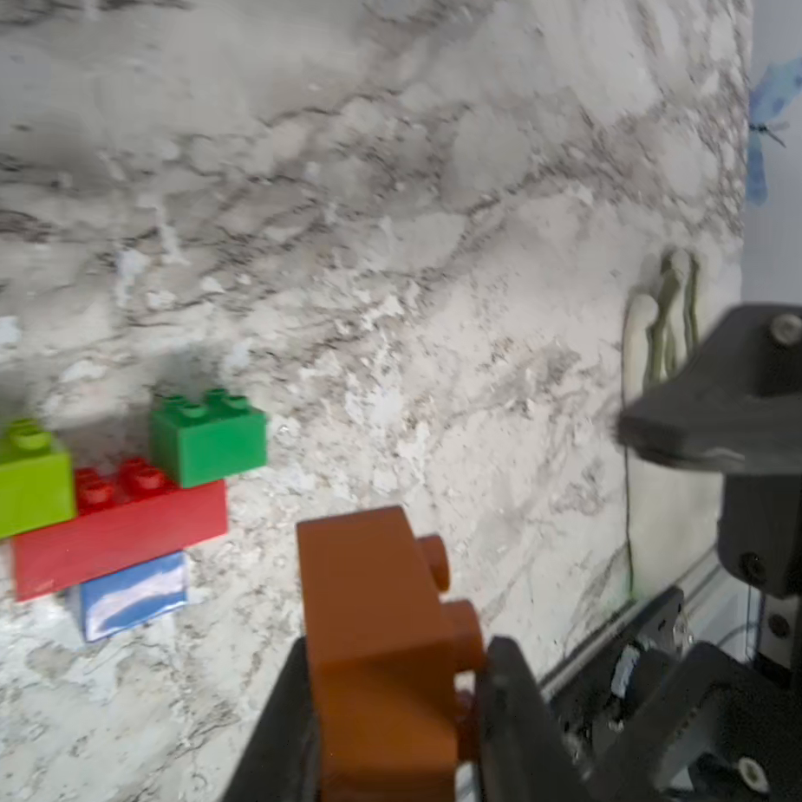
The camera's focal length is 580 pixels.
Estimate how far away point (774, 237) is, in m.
0.638
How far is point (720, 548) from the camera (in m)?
0.143
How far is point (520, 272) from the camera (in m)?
0.353
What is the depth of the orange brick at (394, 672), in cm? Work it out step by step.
Real size ~ 2.3 cm
Edge pixels: (310, 681), (484, 664)
Apparent size = sqrt((484 - 310)**2 + (681 - 664)**2) = 175 px
Depth = focal length * real size / apparent size = 580 * 2.3 / 175 = 7.6 cm
